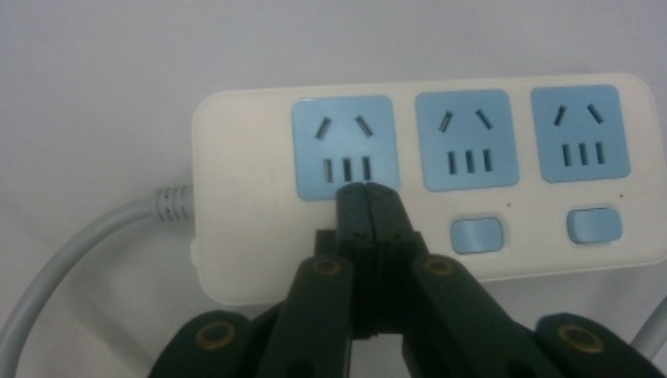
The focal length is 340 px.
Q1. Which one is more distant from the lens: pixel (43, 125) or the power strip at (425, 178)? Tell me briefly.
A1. Pixel (43, 125), by depth.

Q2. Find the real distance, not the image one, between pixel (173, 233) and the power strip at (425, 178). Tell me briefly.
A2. About 9.9 centimetres.

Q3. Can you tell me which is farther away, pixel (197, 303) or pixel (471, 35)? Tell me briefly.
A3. The farther one is pixel (471, 35).

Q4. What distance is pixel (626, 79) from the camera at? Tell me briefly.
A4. Pixel (626, 79) sits about 12.5 centimetres away.

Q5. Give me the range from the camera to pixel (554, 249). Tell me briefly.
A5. Depth: 11.6 centimetres.

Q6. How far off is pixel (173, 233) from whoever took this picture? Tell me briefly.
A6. It's roughly 13.5 centimetres from the lens.

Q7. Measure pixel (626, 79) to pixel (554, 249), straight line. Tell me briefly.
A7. roughly 7.0 centimetres

